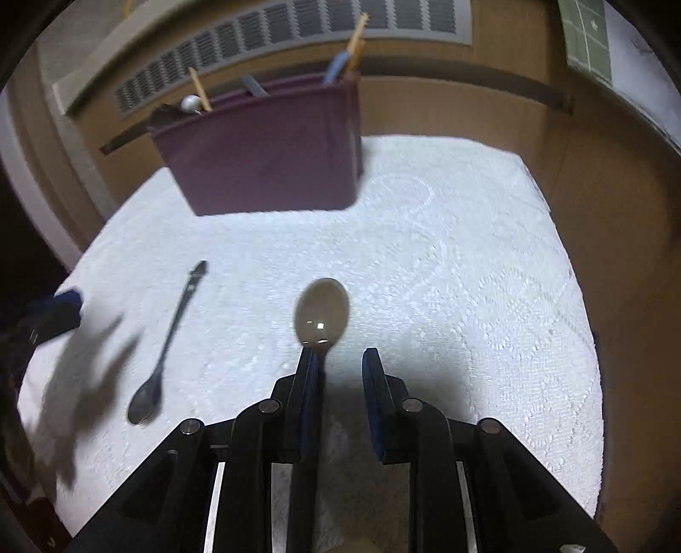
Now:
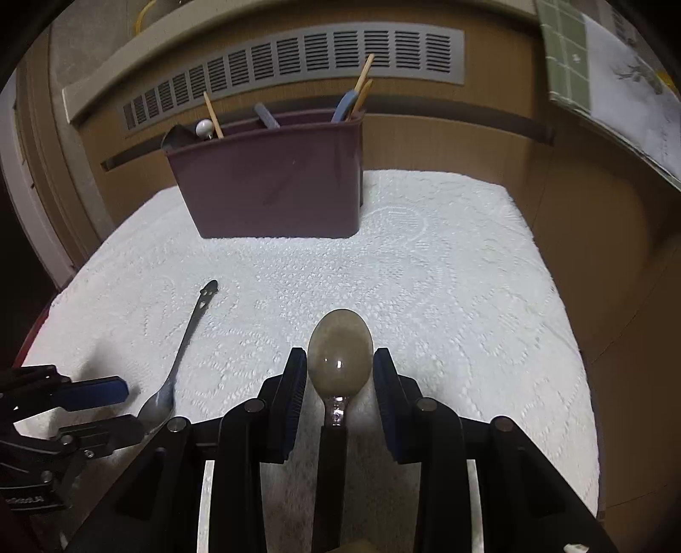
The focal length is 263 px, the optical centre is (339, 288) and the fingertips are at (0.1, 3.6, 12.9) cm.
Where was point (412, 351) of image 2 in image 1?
[406, 340]
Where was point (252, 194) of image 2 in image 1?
[241, 168]
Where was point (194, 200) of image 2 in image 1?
[184, 178]
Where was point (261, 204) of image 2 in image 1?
[252, 177]
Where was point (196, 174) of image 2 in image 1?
[183, 151]
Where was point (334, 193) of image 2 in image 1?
[327, 161]
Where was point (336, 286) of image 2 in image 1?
[328, 265]
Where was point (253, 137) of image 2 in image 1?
[239, 108]
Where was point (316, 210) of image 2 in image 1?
[309, 181]
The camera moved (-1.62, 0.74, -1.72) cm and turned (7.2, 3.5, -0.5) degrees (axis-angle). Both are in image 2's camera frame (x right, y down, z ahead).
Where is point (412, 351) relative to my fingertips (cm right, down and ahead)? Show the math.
Same point in image 1: (406, 340)
Lens distortion: small
Without the rotation = (406, 340) rotated by (-7.2, -3.5, 0.5) degrees = (390, 375)
Disparity in y = 375 - 351 = 24 px
Pixels from centre = 375 - 288 = 87 px
Depth = (focal length × move down - pixels from centre × move ahead) / disparity = (263 × 0.74 - 87 × (-1.72)) / 24 = (194.62 - (-149.64)) / 24 = 344.26 / 24 = 14.3 cm
Right of the camera ≈ 4.2 cm
Down from the camera ≈ 3.6 cm
Offset = (right, down, depth) - fingertips = (4.2, 3.6, 14.3) - (0.1, 3.6, 12.9) = (4.1, 0.0, 1.4) cm
If I closed now, would that point be between the fingertips? maybe
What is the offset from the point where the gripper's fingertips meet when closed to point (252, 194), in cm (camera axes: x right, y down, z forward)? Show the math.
Same point in image 1: (241, 168)
Lens distortion: too large to triangulate
Estimated depth ≈ 21.2 cm
Right of the camera ≈ -7.6 cm
Down from the camera ≈ -8.3 cm
Offset = (right, down, depth) - fingertips = (-7.6, -8.3, 21.2) - (0.1, 3.6, 12.9) = (-7.7, -11.9, 8.3) cm
If I closed now, would that point be between the fingertips? no
